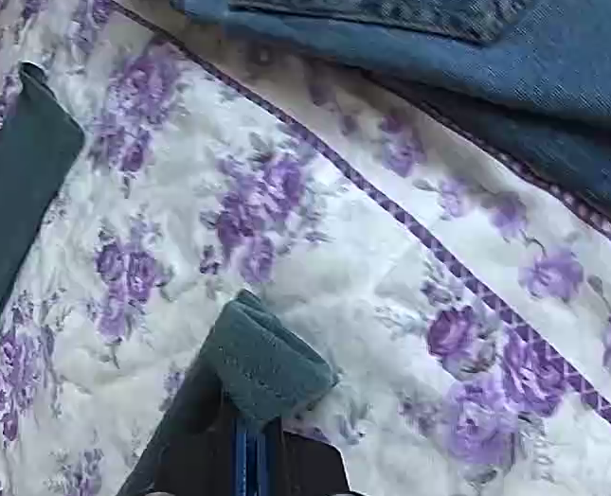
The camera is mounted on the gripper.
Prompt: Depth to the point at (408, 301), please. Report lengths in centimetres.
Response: 15.4cm

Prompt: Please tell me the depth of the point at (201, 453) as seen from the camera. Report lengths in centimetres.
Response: 9.2cm

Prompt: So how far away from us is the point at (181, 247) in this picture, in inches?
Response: 8.3in

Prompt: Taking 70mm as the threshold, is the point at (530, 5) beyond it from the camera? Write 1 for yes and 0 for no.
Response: 1

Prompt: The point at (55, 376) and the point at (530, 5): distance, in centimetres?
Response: 23.7cm

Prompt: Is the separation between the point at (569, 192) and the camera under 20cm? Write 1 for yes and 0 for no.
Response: 1

